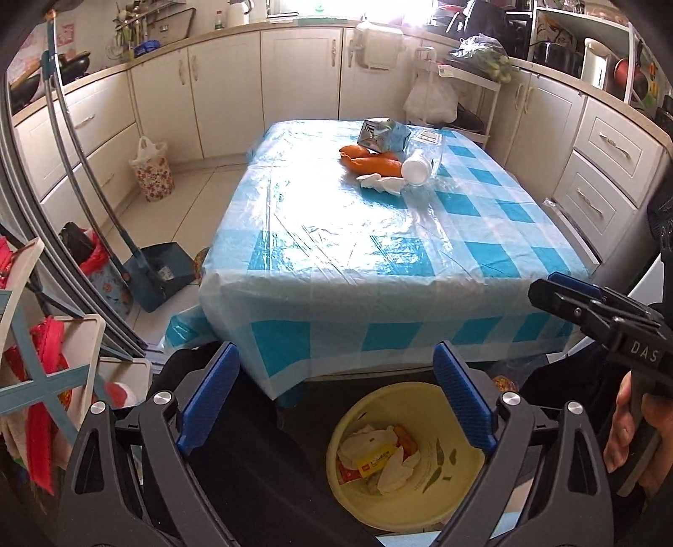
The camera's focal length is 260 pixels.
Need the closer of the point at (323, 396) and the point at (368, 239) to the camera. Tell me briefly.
the point at (368, 239)
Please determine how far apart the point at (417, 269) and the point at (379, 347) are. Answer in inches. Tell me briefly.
roughly 3.9 inches
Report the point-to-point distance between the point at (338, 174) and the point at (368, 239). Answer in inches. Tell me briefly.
5.7 inches or so.
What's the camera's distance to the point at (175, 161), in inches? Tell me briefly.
Depth: 46.9 inches.
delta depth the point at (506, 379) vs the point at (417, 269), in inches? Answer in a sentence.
It's 10.9 inches farther away.
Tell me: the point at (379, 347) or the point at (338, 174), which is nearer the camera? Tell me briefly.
the point at (379, 347)
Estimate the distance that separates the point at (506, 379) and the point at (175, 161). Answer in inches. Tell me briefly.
Best guess: 69.7 inches.
